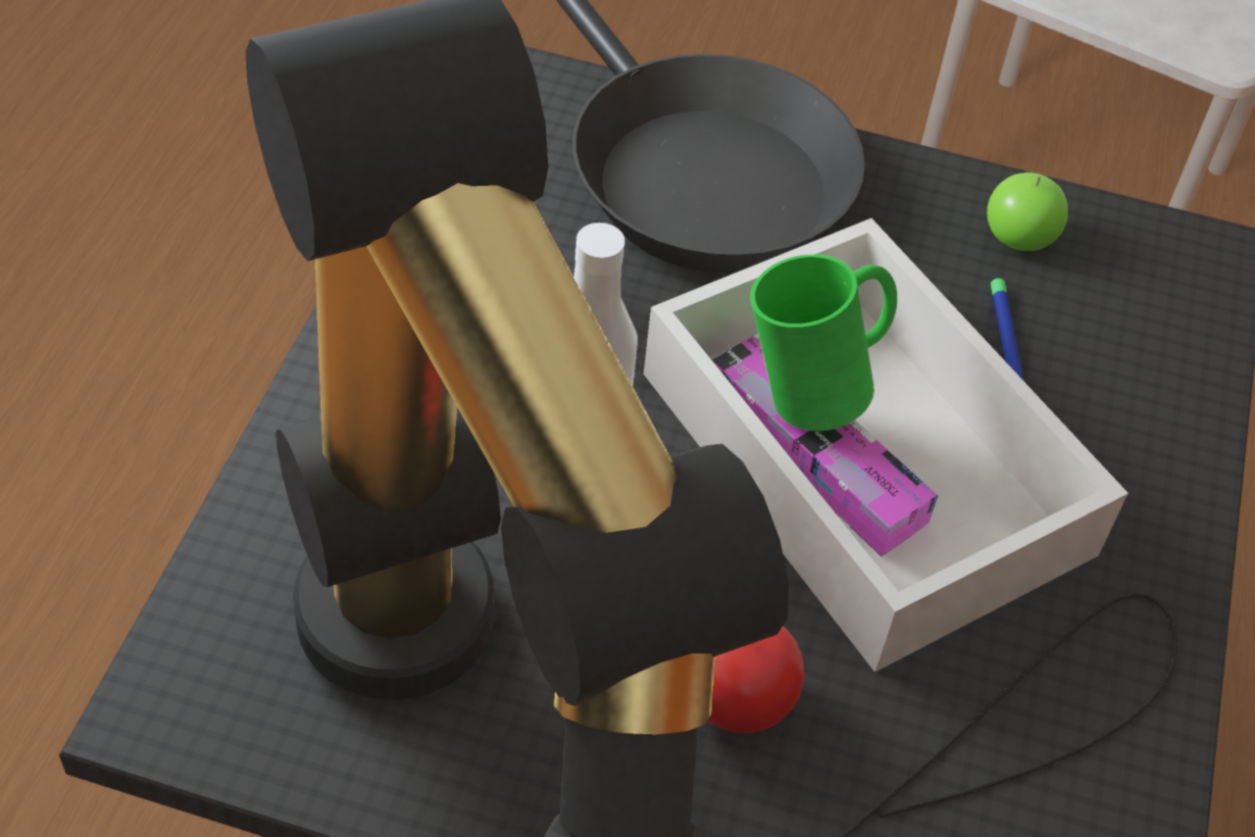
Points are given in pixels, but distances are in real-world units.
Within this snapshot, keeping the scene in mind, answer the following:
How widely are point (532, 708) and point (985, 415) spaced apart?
40.8cm

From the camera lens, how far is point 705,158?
1523 mm

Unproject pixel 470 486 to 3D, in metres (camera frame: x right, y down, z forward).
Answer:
(-0.094, 0.041, 1.069)

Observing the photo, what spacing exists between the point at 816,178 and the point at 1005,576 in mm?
438

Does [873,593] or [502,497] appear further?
[502,497]

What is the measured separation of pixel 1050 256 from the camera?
1482 millimetres

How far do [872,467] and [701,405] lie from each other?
130mm

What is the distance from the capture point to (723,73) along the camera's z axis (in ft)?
5.08

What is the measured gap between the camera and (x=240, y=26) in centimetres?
304.3

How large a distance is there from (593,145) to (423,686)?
527mm

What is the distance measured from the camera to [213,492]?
4.181 feet

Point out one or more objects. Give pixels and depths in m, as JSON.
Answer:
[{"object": "mug", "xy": [822, 351], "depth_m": 1.226}, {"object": "pan", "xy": [712, 154], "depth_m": 1.526}]

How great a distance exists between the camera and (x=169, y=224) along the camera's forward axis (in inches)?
107.86

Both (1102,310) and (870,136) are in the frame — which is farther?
(870,136)

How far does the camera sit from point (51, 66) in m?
2.95

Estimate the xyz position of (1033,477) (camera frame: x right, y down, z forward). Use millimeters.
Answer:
(295, 43, 1306)

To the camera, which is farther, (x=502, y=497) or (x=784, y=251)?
(x=784, y=251)

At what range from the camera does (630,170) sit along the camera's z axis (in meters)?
1.51
